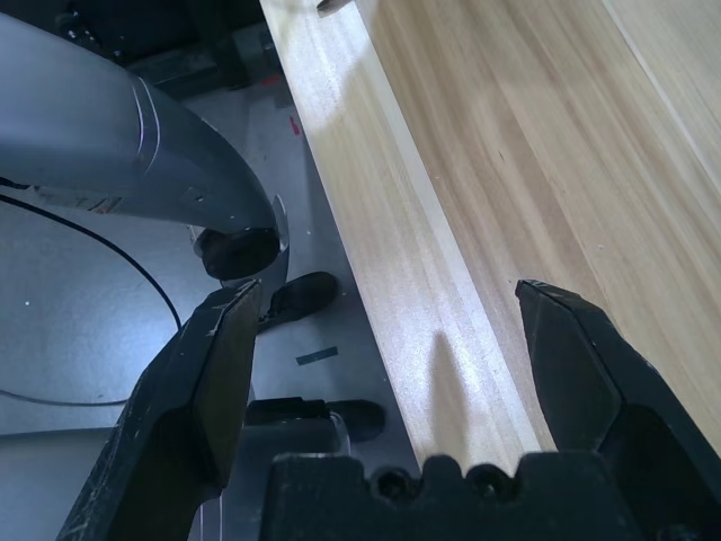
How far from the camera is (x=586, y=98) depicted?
0.796ft

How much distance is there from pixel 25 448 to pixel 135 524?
0.575 feet

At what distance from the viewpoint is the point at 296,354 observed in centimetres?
79.1

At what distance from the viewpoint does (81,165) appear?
28.2 centimetres

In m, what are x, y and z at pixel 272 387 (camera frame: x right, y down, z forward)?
(-0.149, 0.206, 0.777)

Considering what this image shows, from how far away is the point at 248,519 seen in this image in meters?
0.254

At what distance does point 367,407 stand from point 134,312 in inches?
18.78

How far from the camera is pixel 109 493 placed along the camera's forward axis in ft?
0.213

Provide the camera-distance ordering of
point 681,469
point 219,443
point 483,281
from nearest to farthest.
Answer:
point 681,469, point 219,443, point 483,281

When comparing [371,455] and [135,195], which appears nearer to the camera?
[135,195]

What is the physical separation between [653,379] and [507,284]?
0.136m

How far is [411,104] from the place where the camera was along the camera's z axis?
0.804ft

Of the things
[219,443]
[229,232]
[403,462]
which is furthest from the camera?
[403,462]

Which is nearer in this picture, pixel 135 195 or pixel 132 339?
pixel 135 195

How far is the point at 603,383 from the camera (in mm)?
83

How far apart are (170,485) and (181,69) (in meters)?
0.960

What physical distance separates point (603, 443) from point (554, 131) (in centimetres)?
19.7

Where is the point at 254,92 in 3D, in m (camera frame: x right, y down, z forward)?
(-0.222, -0.375, 0.953)

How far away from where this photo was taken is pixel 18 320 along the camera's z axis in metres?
0.850

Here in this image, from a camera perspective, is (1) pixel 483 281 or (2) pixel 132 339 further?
(2) pixel 132 339

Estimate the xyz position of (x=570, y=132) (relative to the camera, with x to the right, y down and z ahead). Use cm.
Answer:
(11.3, -7.2, 23.7)

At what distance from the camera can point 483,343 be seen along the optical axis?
20.8 cm

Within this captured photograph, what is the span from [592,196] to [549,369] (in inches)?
6.04
